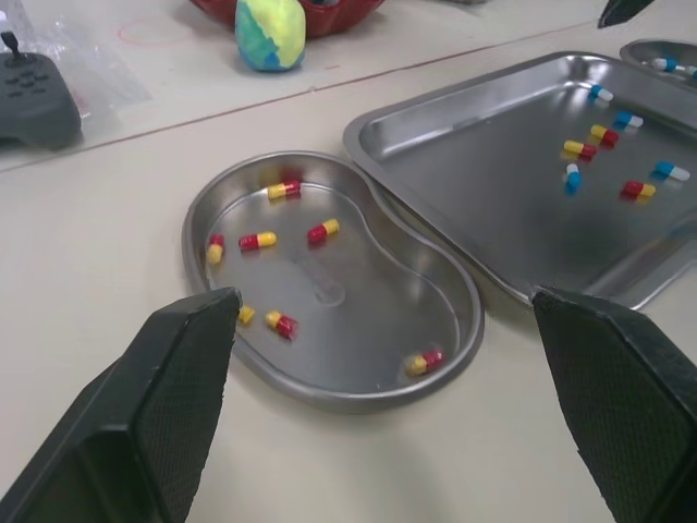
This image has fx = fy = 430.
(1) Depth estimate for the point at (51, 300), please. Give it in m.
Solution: 0.206 metres
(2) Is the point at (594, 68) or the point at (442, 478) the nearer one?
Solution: the point at (442, 478)
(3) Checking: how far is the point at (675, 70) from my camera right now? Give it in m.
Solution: 0.436 metres
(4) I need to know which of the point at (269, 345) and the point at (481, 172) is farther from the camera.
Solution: the point at (481, 172)
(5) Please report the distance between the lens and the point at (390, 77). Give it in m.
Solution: 0.396 metres
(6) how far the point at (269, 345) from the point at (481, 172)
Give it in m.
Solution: 0.195 metres
